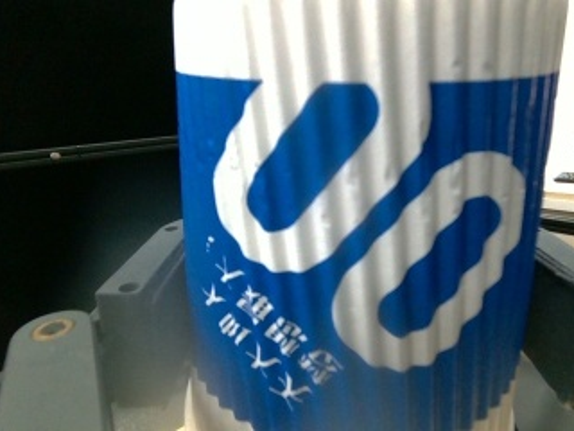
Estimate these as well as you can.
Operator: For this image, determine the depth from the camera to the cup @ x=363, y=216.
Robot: 5.2 cm
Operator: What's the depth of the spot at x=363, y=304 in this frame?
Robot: 5.5 cm
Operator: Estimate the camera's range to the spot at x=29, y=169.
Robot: 107.2 cm
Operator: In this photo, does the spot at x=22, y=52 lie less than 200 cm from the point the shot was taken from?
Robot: yes
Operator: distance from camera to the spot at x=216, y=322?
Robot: 6.4 cm
